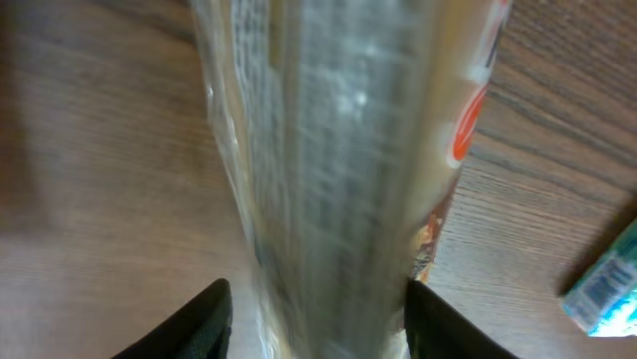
pixel (318,179) camera range - 8.0 centimeters
pixel (536,254) depth - 16.7 centimeters
pixel (299,87) depth (from camera) - 7.4 centimeters
pixel (215,300) z-depth - 8.2 centimeters
estimated depth of pixel (320,96) - 7.4 centimeters
pixel (74,56) depth (from camera) - 8.5 centimeters
